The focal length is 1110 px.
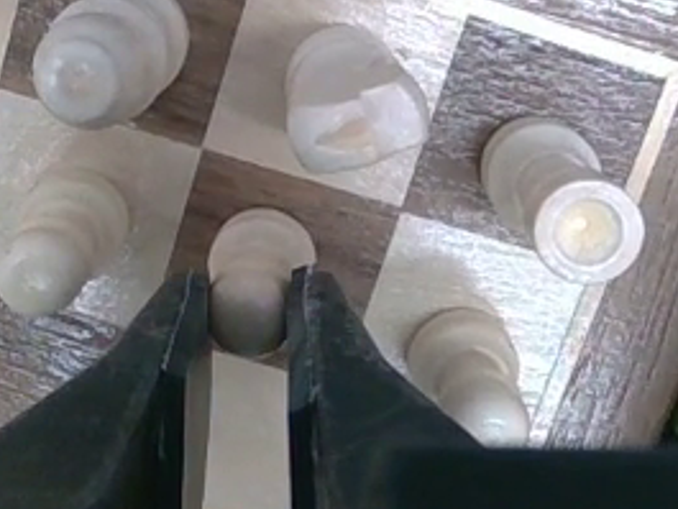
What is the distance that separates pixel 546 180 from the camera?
0.140m

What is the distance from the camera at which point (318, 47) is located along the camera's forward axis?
5.62 inches

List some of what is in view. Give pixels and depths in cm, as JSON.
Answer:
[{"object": "pawn", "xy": [257, 257], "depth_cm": 15.2}]

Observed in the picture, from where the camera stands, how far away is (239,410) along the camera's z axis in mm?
174

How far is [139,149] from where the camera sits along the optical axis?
0.160 meters

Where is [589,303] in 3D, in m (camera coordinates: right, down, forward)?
(0.038, 0.007, 0.171)

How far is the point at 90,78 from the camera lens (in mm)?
115

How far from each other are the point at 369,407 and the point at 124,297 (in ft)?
0.260

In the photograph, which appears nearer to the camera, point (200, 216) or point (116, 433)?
point (116, 433)

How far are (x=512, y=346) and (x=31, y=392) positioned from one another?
73 millimetres

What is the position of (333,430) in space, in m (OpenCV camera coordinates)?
(0.000, 0.014, 0.090)

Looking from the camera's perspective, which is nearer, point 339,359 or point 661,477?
point 661,477

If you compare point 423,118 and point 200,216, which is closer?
point 423,118

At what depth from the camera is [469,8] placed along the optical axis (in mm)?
156

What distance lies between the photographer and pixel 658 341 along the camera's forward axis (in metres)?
0.174

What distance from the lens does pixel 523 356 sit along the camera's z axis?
0.173 meters

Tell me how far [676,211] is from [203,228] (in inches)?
2.78
